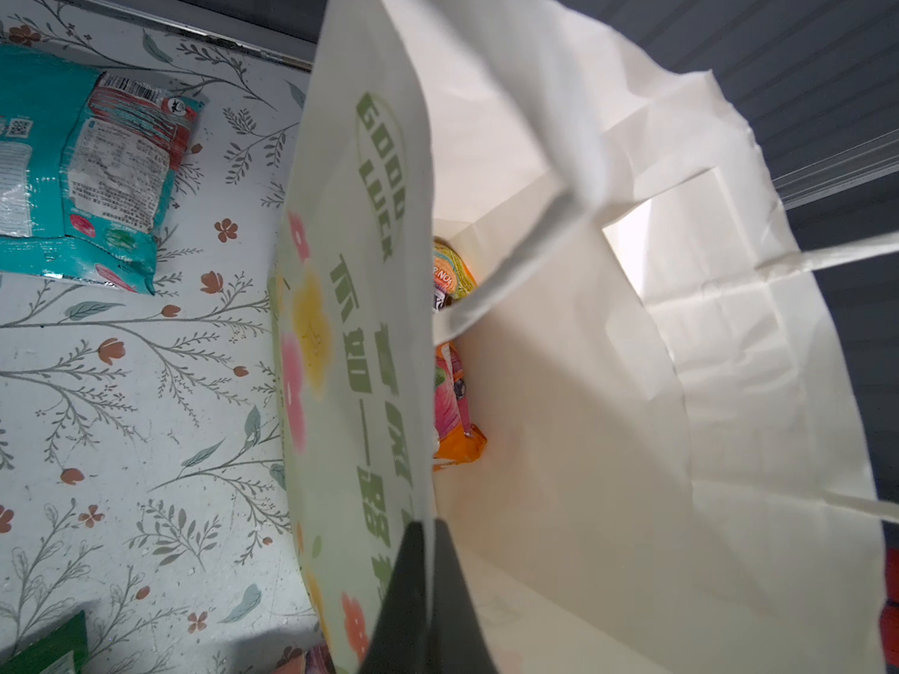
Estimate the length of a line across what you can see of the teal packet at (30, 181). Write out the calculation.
Real size ~ 13.2 cm
Opposite edges: (7, 271), (63, 59)
Size in pixels = sqrt((63 - 7)**2 + (271 - 59)**2) = 219 px
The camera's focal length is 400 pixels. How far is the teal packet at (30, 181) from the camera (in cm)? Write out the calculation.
Distance from the camera = focal length * real size / size in pixels = 400 * 13.2 / 219 = 24.1 cm
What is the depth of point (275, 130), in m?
0.335
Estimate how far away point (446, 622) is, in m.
0.065
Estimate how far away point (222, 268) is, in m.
0.304
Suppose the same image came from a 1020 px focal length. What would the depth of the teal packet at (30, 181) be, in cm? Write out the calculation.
Distance from the camera = focal length * real size / size in pixels = 1020 * 13.2 / 219 = 61.5 cm
